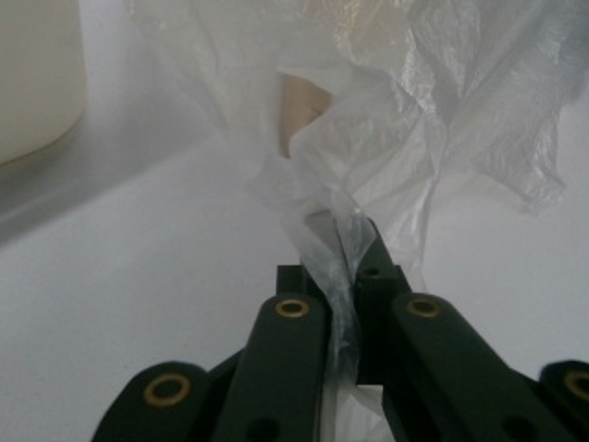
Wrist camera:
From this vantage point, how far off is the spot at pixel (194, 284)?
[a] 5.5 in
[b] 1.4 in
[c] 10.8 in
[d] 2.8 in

[a]

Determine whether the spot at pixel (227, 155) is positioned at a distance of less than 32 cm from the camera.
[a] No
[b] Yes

[b]

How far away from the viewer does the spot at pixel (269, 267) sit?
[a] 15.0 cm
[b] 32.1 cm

[a]

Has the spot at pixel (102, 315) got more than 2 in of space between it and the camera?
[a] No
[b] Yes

[b]

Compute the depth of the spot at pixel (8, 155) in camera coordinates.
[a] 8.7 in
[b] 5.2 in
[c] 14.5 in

[b]

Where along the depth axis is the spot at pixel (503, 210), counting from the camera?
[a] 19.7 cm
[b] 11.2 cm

[a]

